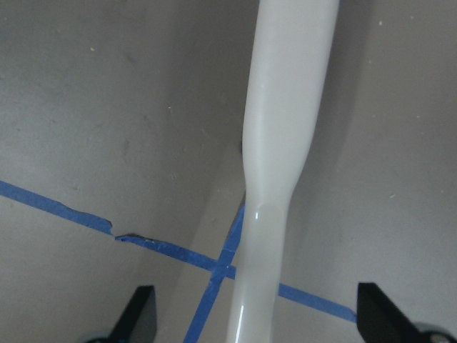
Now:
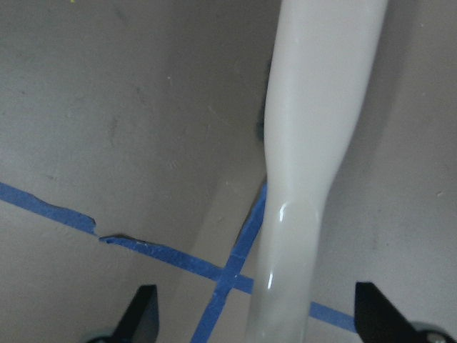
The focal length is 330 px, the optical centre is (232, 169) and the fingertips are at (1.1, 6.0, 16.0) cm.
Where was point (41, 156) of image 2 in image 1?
[68, 171]
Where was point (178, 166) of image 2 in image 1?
[178, 178]
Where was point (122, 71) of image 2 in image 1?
[132, 103]
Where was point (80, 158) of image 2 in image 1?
[99, 173]
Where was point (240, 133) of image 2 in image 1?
[227, 150]
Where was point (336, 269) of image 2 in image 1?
[310, 259]
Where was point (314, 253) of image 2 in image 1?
[282, 248]
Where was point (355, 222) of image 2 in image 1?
[323, 220]
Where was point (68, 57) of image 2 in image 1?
[89, 93]
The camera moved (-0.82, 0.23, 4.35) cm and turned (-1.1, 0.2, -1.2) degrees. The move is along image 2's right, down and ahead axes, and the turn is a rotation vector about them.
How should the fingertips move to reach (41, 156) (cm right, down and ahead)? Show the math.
Same point in image 1: (68, 171)
Lens distortion: small
Corrected for the turn = (68, 171) rotated by (1.1, -0.2, 1.2) degrees = (67, 161)
Parallax in x = 67 - 41 = 26 px
Pixels from centre = 67 - 232 = -165 px
Depth = (focal length * move right - pixels from centre * move ahead) / parallax = (330 * (-0.82) - (-165) * 4.35) / 26 = (-270.6 - (-717.75)) / 26 = 447.15 / 26 = 17.2 cm
Right of the camera = (x - centre x) * depth / focal length = (41 - 232) * 17.2 / 330 = -10.0 cm
Down from the camera = (y - centre y) * depth / focal length = (156 - 169) * 17.2 / 330 = -0.7 cm
Offset = (right, down, depth) - fingertips = (-10.0, -0.7, 17.2) - (1.1, 6.0, 16.0) = (-11.1, -6.7, 1.2) cm
Between the fingers? no
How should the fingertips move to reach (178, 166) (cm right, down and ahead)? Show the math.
Same point in image 1: (178, 178)
Lens distortion: small
Corrected for the turn = (178, 178) rotated by (1.1, -0.2, 1.2) degrees = (177, 171)
Parallax in y = 171 - 166 = 5 px, too small to triangulate
Depth ≈ 18.3 cm
Right of the camera = (x - centre x) * depth / focal length = (178 - 232) * 18.3 / 330 = -3.0 cm
Down from the camera = (y - centre y) * depth / focal length = (166 - 169) * 18.3 / 330 = -0.2 cm
Offset = (right, down, depth) - fingertips = (-3.0, -0.2, 18.3) - (1.1, 6.0, 16.0) = (-4.1, -6.2, 2.3) cm
Between the fingers? no
